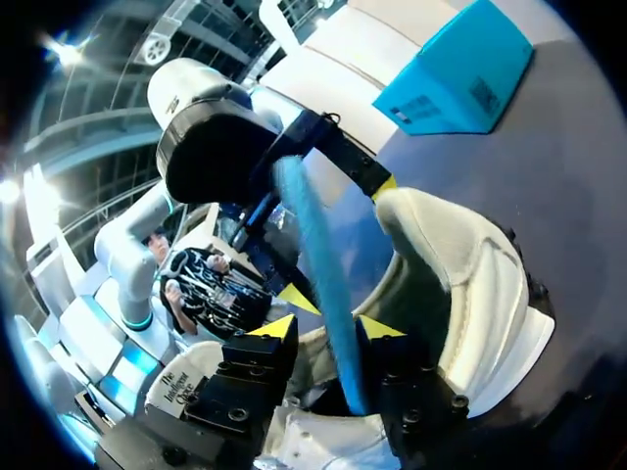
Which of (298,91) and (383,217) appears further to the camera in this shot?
(298,91)

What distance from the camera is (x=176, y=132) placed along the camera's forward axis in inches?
2.99

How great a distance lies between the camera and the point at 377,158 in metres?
0.698

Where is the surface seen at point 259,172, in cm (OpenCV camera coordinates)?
(-5.0, -5.0, 14.0)

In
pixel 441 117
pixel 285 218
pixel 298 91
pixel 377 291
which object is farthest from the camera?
pixel 285 218

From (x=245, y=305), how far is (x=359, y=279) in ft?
3.043

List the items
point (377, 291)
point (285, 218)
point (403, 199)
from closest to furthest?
point (403, 199) < point (377, 291) < point (285, 218)

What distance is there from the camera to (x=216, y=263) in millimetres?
1102

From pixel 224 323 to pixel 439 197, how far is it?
1104mm

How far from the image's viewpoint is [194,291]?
943 mm

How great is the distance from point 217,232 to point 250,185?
273.1 centimetres

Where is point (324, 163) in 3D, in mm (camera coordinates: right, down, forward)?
(-25, -715, 1805)

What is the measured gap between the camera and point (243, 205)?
0.542ft

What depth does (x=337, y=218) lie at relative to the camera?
723 millimetres

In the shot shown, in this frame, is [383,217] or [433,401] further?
[383,217]

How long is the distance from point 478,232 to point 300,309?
480 millimetres

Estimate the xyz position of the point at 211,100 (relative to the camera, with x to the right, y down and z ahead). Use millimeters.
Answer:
(-72, -88, 91)

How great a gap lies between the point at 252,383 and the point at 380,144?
1944 millimetres

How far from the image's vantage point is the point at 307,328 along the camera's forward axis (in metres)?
0.387

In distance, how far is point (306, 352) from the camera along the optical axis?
0.349ft

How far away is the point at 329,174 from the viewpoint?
1911 millimetres

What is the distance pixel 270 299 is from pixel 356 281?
959 millimetres

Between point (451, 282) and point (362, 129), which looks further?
point (362, 129)
